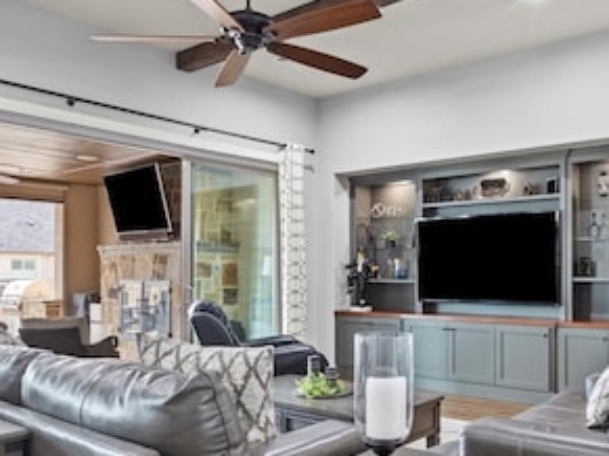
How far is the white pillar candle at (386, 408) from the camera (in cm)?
152.1
